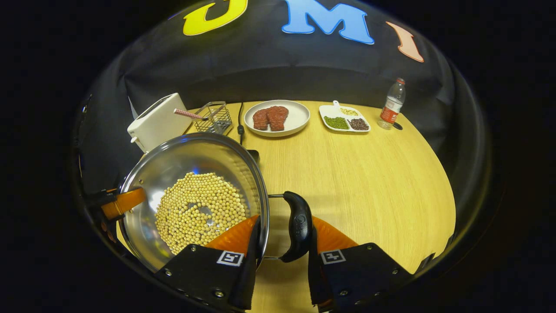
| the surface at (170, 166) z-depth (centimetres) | 19.6 |
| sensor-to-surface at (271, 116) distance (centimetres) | 39.6 |
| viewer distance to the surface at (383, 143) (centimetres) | 33.4 |
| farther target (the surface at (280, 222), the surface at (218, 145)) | surface at (280, 222) |
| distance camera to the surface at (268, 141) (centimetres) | 36.3 |
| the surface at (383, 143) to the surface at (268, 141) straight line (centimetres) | 34.4 |
